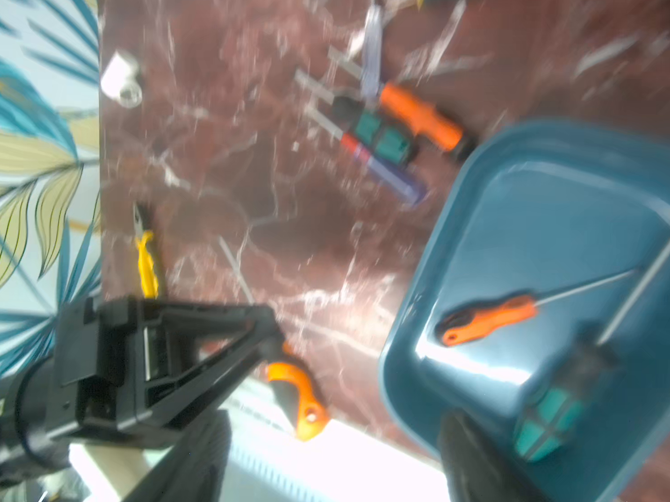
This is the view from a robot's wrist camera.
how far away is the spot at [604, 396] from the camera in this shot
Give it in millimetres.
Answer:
228 millimetres
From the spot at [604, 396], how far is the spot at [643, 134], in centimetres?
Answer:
18.2 centimetres
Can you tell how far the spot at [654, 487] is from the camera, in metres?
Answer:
0.233 metres
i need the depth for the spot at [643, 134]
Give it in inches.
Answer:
8.7 inches
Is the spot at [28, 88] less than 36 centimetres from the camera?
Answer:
No
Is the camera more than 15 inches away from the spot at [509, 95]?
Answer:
No
